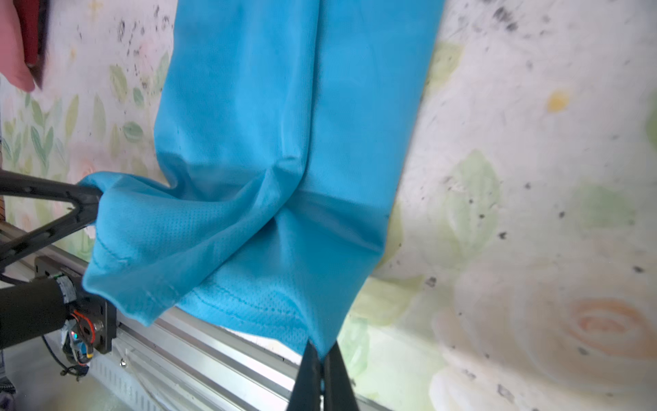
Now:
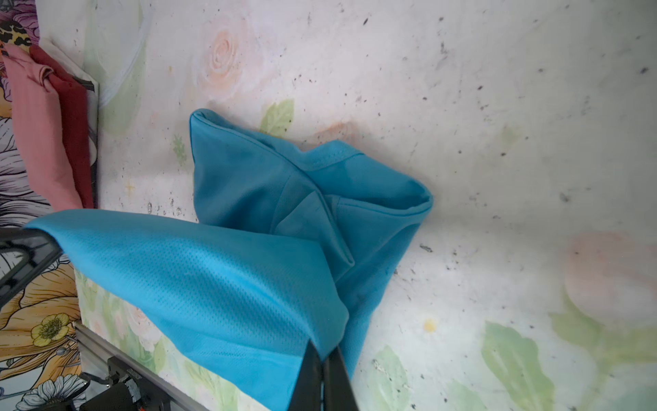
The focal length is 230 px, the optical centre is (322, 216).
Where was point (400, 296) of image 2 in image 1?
[515, 66]
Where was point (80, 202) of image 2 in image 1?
[16, 25]
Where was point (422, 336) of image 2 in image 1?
[539, 123]
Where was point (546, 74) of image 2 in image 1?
out of view
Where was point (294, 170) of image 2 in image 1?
out of view
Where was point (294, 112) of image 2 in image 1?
out of view
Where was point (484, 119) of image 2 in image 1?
out of view
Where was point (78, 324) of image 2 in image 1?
[0, 224]
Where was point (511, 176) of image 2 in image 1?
out of view
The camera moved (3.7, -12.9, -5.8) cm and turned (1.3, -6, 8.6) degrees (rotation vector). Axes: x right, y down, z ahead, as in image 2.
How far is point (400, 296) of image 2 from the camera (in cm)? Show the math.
In image 1: (515, 66)
Lens distortion: small, but non-square pixels can throw off triangulation
Depth by eye ≈ 15.9 cm
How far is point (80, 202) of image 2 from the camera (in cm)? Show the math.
In image 1: (16, 25)
Lens distortion: small, but non-square pixels can throw off triangulation
Depth by eye ≈ 37.2 cm
